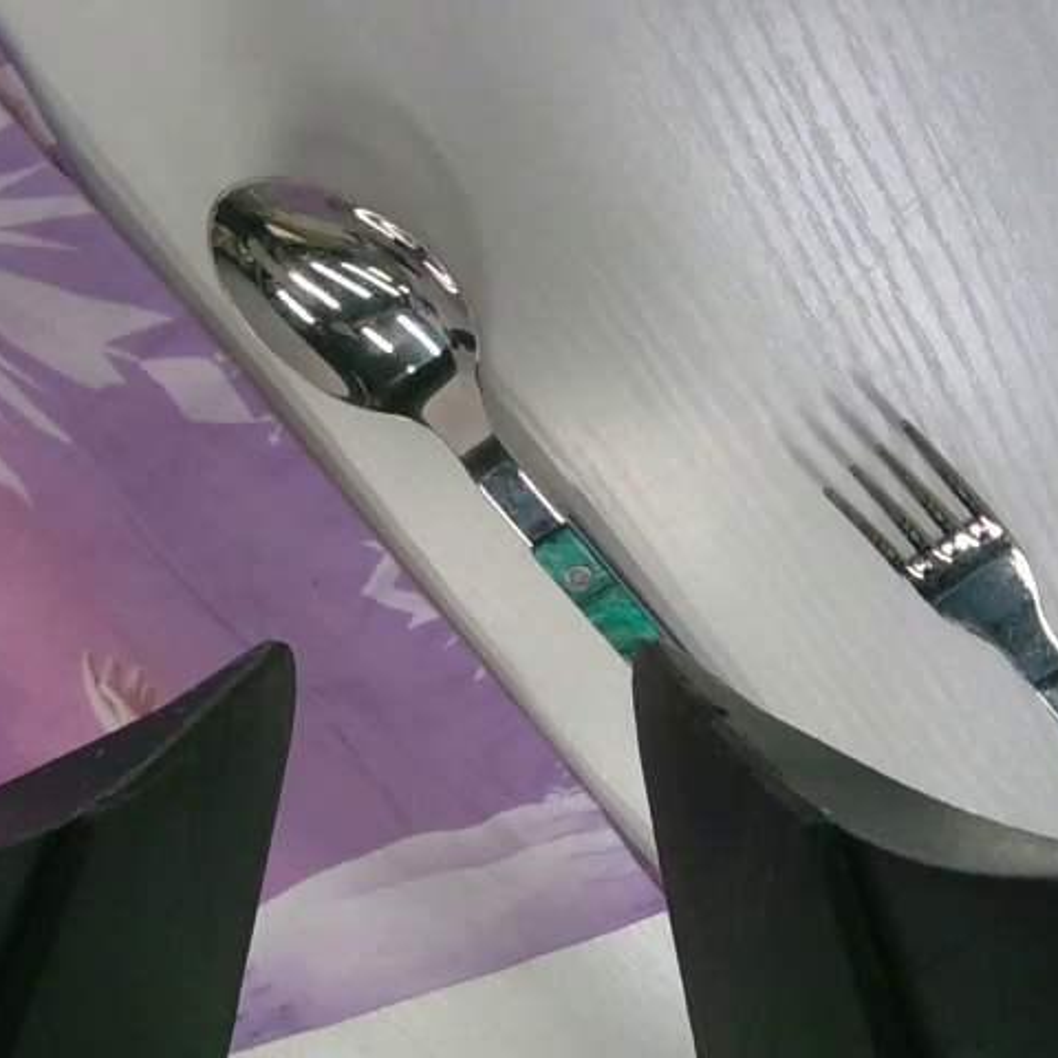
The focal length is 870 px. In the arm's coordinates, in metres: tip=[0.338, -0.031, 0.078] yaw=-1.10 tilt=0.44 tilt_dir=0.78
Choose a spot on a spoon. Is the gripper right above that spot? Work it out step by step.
Spoon: at (353, 289)
Where the gripper would land: (503, 505)
Offset right in the image ≈ -0.030 m
Offset up in the image ≈ 0.052 m
Image right, in the arm's axes = (cos(yaw), sin(yaw)) = (cos(-1.10), sin(-1.10)) = (0.454, -0.891)
Image up, in the arm's axes = (-sin(yaw), cos(yaw)) = (0.891, 0.454)
Move = offset right · image right + offset up · image up = -0.030 · (0.454, -0.891) + 0.052 · (0.891, 0.454) = (0.033, 0.050) m
Target = tip + move = (0.338, -0.031) + (0.033, 0.050) = (0.371, 0.019) m
Distance to move = √(0.033² + 0.050²) = 0.060 m
Lined up (within 0.02 m)? 0.060 ≥ 0.02, so no
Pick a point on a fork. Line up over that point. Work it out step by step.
Fork: at (946, 541)
Where the gripper would land: (503, 505)
Offset right in the image ≈ 0.102 m
Offset up in the image ≈ -0.002 m
Image right, in the arm's axes = (cos(yaw), sin(yaw)) = (cos(-1.10), sin(-1.10)) = (0.454, -0.891)
Image up, in the arm's axes = (-sin(yaw), cos(yaw)) = (0.891, 0.454)
Move = offset right · image right + offset up · image up = 0.102 · (0.454, -0.891) + (-0.002) · (0.891, 0.454) = (0.045, -0.092) m
Target = tip + move = (0.338, -0.031) + (0.045, -0.092) = (0.383, -0.123) m
Distance to move = √(0.045² + (-0.092)²) = 0.102 m
Lined up to begin with (within 0.02 m)? 0.102 ≥ 0.02, so no
